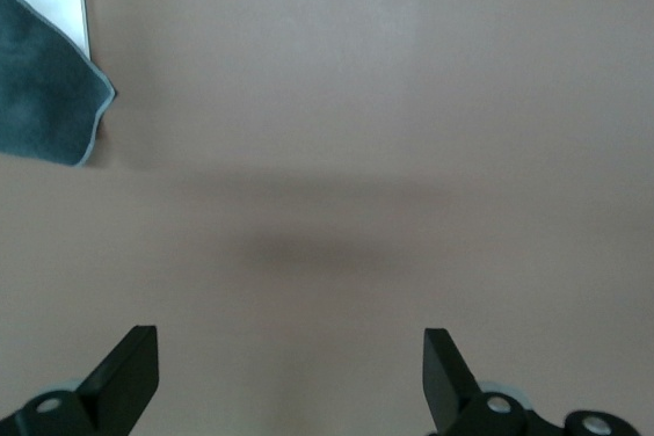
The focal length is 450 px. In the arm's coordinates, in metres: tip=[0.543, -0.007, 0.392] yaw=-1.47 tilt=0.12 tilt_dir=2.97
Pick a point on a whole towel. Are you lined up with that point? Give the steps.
Whole towel: at (28, 95)
Spot straight below the gripper: (323, 150)
Error right in the picture ≈ -0.288 m
Error up in the picture ≈ 0.076 m
Picture right, in the arm's axes = (cos(yaw), sin(yaw)) = (cos(-1.47), sin(-1.47)) = (0.101, -0.995)
Picture up, in the arm's axes = (-sin(yaw), cos(yaw)) = (0.995, 0.101)
Move = error right × picture right + error up × picture up = -0.288 × (0.101, -0.995) + 0.076 × (0.995, 0.101) = (0.047, 0.294) m
Goal = tip + move = (0.543, -0.007) + (0.047, 0.294) = (0.590, 0.287) m
Distance to move = √(0.047² + 0.294²) = 0.298 m
Lined up (within 0.02 m)? 0.298 ≥ 0.02, so no
